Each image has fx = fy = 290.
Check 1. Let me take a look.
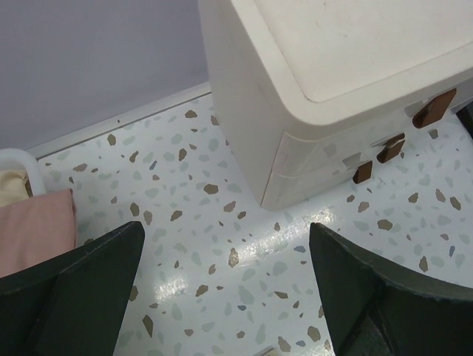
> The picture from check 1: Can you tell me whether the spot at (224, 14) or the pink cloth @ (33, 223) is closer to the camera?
I'd say the spot at (224, 14).
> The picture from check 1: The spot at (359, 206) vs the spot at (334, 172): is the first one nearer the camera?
No
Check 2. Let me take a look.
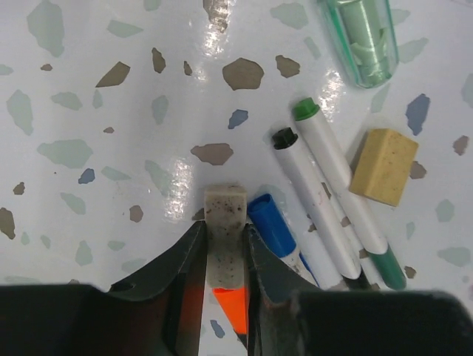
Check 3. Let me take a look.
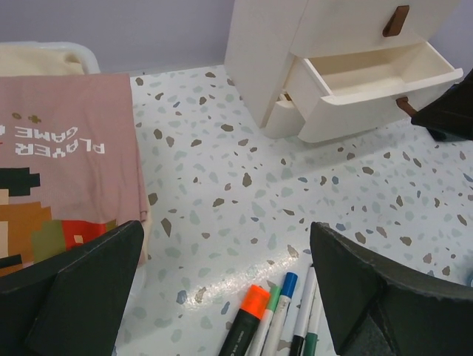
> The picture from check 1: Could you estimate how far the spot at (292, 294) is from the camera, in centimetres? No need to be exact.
It's 38 cm away.
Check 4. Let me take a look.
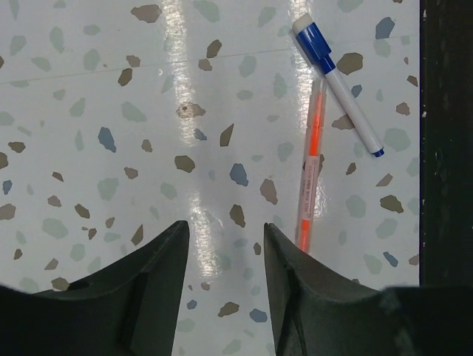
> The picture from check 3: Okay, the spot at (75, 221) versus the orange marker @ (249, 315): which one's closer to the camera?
the spot at (75, 221)
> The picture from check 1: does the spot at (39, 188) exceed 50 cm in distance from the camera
No
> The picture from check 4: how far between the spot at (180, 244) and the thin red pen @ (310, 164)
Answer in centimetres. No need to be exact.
13 cm or so.
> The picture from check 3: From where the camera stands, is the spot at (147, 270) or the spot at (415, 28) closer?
The spot at (147, 270) is nearer.
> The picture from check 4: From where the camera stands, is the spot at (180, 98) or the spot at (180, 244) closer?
Looks like the spot at (180, 244).
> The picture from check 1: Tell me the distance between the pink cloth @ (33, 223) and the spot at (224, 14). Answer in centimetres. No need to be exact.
About 27 cm apart.
